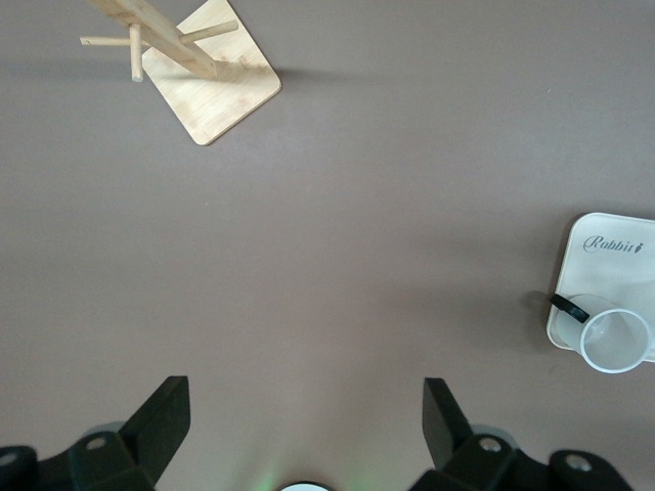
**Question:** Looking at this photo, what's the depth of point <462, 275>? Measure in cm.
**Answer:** 62.8 centimetres

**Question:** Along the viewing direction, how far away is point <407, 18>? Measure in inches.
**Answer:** 22.3 inches

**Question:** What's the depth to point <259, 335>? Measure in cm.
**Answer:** 66.1 centimetres

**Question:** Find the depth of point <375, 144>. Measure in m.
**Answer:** 0.600 metres

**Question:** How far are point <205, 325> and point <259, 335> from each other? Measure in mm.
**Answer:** 93 millimetres

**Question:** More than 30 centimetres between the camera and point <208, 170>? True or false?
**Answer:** true

